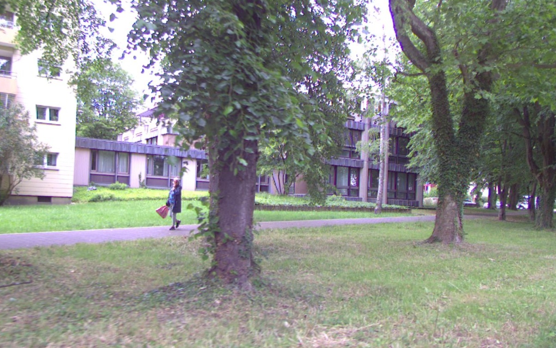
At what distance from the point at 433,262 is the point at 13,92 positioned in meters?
23.4

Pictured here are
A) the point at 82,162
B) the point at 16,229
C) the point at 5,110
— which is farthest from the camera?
the point at 82,162

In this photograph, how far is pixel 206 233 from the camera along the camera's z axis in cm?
600

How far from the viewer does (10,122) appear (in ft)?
73.4

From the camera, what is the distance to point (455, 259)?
34.4 feet

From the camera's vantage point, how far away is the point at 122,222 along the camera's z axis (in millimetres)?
15599

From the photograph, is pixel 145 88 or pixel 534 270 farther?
pixel 534 270

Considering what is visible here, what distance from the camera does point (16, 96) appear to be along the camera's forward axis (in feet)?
80.5

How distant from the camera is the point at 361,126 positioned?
4108 cm

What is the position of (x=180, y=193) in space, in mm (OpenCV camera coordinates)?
(-3277, 635, 15158)

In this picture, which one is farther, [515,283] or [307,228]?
[307,228]

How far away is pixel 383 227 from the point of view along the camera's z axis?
19751mm

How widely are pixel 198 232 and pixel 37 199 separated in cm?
2280

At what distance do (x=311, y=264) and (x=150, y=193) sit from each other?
2320cm

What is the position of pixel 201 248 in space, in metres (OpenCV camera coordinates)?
(-1.02, 0.95, 6.06)

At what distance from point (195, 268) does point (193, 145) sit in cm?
256

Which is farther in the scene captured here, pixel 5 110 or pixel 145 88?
pixel 5 110

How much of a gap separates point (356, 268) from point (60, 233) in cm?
816

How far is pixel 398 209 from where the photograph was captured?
35.5 metres

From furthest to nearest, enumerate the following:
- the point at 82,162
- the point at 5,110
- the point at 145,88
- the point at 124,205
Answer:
the point at 82,162
the point at 124,205
the point at 5,110
the point at 145,88

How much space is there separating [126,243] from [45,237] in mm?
2231

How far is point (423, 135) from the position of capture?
24.4m

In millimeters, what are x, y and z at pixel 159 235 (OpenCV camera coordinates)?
(-3450, 1714, 13016)
